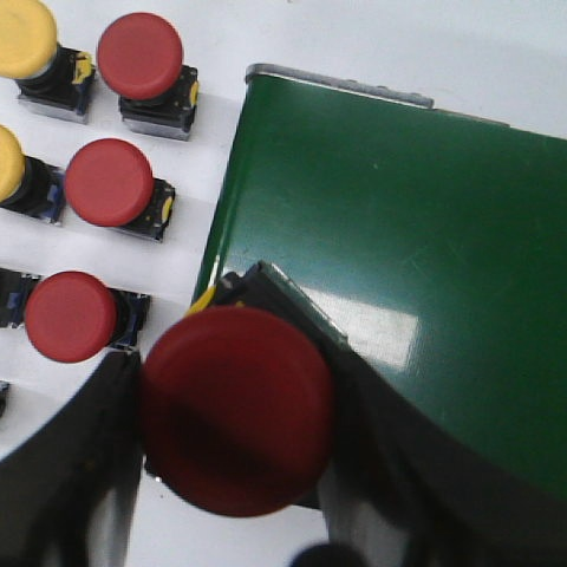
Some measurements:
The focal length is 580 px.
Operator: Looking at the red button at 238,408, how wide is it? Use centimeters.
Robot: Probably around 3.6 centimeters.
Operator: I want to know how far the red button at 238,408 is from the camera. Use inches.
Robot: It's about 4.2 inches away.
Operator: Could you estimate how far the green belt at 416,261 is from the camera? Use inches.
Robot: Roughly 9.5 inches.
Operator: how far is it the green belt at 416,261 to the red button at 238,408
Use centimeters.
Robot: I get 15.8 centimeters.
